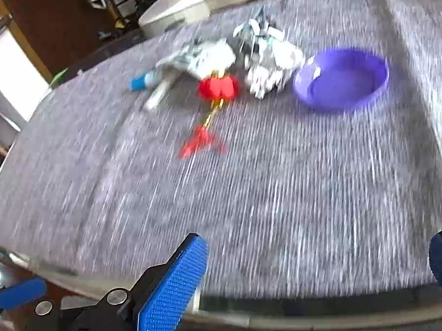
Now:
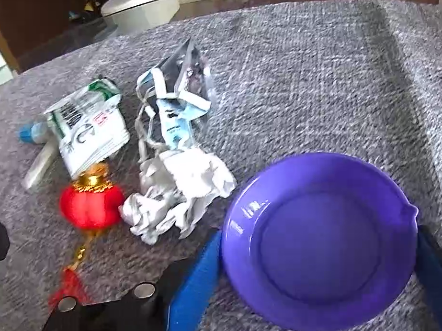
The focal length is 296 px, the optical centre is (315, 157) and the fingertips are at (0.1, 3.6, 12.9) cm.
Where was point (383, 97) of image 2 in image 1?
[379, 26]
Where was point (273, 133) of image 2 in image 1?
[320, 48]
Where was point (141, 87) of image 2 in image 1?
[241, 32]
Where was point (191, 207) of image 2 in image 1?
[282, 75]
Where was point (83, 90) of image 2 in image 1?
[185, 48]
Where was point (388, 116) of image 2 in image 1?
[382, 33]
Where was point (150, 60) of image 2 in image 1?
[227, 30]
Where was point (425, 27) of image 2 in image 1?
out of view
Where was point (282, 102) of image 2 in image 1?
[322, 36]
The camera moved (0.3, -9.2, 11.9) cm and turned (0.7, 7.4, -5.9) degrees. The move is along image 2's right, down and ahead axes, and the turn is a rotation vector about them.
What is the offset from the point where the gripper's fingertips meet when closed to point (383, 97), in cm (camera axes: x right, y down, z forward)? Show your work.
Match in image 1: (379, 26)
Lens distortion: too large to triangulate
Estimated depth ≈ 17.2 cm
Right of the camera ≈ 4.1 cm
Down from the camera ≈ -3.6 cm
From the fingertips = (right, down, depth) − fingertips = (4.1, -3.6, 17.2) − (0.1, 3.6, 12.9) = (4.0, -7.2, 4.3) cm
If I closed now, would that point be between the fingertips? no
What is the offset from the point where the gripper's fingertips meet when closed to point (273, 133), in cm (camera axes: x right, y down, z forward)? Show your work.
Match in image 1: (320, 48)
Lens distortion: too large to triangulate
Estimated depth ≈ 16.0 cm
Right of the camera = (x − centre x) × depth / focal length = (273 − 315) × 16.0 / 296 = -2.3 cm
Down from the camera = (y − centre y) × depth / focal length = (133 − 157) × 16.0 / 296 = -1.3 cm
From the fingertips = (right, down, depth) − fingertips = (-2.3, -1.3, 16.0) − (0.1, 3.6, 12.9) = (-2.4, -4.9, 3.1) cm
If I closed now, would that point be between the fingertips? no
